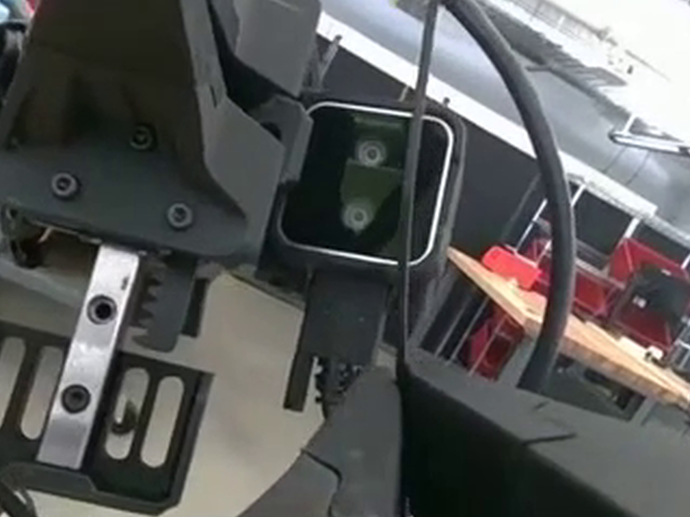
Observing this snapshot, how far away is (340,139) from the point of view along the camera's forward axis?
0.20m

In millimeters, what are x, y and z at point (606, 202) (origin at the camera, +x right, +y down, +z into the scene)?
(1782, -382, 4804)

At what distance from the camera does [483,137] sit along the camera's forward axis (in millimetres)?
4676

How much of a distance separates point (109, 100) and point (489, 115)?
15.519 feet

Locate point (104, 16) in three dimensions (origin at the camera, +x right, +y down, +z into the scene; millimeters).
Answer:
(-44, -45, 129)

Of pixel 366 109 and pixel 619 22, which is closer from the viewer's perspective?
pixel 366 109

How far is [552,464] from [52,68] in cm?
12.2

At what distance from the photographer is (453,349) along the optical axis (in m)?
4.17

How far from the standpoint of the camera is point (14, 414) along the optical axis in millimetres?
165

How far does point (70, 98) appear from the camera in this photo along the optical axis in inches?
5.65

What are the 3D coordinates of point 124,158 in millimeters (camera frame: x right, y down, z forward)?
(-48, -22, 152)

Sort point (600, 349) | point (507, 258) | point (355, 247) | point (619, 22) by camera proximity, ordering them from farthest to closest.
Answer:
1. point (619, 22)
2. point (507, 258)
3. point (600, 349)
4. point (355, 247)

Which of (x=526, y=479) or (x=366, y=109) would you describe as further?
(x=366, y=109)

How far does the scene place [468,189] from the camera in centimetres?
468.6

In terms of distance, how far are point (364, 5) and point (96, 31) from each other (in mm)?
4714

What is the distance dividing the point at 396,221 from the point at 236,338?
140.78 inches

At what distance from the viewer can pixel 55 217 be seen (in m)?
0.15

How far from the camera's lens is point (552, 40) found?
458.4 centimetres

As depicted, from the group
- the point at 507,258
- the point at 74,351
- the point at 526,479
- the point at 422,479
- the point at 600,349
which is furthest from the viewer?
the point at 507,258

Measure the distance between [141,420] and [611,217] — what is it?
5.00m

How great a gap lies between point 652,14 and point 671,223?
144.6 cm

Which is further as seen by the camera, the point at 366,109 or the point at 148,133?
the point at 366,109

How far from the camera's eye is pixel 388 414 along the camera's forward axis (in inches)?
3.50
